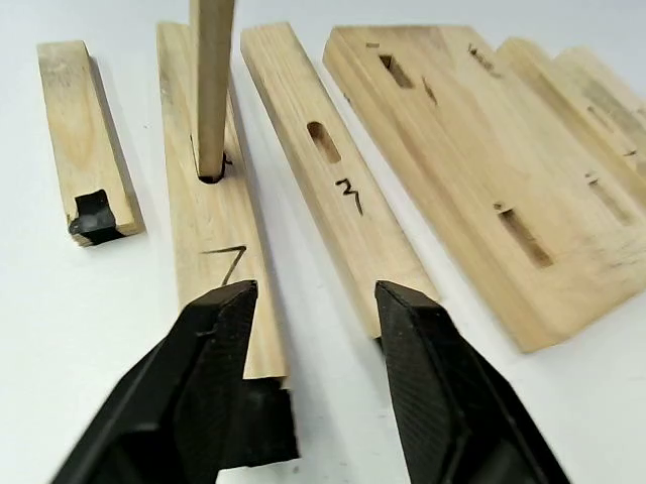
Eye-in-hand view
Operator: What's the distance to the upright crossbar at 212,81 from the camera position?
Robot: About 11.0 cm.
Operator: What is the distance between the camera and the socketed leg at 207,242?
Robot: 13.7 cm.
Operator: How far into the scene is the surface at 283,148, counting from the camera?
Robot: Roughly 18.4 cm from the viewpoint.
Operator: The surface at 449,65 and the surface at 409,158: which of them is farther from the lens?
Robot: The surface at 449,65 is the more distant one.
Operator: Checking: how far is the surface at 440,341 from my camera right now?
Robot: 6.4 cm or so.
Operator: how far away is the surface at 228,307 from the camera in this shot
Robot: 7.1 cm or so.
